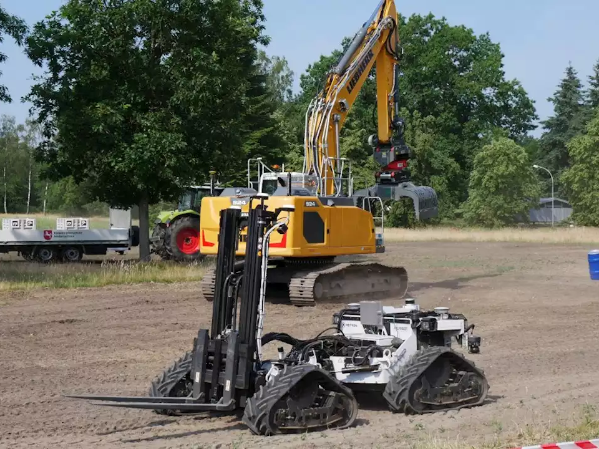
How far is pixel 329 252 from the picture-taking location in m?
17.6

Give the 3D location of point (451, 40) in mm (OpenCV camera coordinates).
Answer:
(12851, -15596, 75153)

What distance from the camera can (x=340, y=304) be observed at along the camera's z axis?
18206mm

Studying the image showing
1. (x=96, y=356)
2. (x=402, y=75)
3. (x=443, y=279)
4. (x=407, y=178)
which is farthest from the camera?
(x=402, y=75)

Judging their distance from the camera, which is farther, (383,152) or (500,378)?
(383,152)

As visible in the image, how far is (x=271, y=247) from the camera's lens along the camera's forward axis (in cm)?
1739

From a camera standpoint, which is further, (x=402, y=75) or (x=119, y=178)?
(x=402, y=75)

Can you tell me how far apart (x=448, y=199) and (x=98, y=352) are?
6205 centimetres

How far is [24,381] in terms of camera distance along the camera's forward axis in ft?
35.1

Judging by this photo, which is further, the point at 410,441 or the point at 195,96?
the point at 195,96

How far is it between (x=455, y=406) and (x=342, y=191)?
10965 millimetres

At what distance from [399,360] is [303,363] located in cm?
112

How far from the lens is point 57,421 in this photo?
866cm

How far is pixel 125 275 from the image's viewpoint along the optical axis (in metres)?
22.4

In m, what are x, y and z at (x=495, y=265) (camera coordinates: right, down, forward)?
(6.34, 1.32, 28.76)

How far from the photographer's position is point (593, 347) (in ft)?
42.3

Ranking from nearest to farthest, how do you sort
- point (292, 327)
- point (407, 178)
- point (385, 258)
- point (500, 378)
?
point (500, 378) < point (292, 327) < point (407, 178) < point (385, 258)

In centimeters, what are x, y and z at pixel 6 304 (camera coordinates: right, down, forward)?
(-587, 161, 1799)

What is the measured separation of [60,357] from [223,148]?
14995 mm

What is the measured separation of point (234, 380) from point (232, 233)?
4.56ft

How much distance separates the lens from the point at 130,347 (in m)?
13.3

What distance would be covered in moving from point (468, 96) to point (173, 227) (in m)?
52.6

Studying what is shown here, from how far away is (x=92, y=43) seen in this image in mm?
24890
